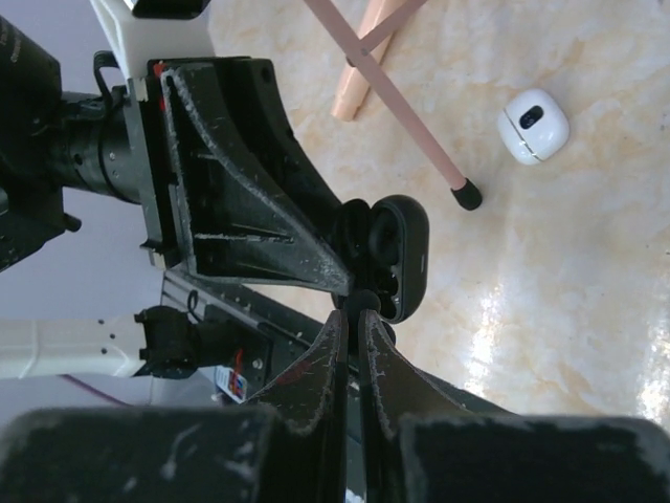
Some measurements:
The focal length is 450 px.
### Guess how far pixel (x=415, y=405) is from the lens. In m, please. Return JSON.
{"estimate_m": 0.075}

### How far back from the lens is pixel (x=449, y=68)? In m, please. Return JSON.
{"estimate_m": 0.407}

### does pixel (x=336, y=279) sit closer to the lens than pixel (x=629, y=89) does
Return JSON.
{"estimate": true}

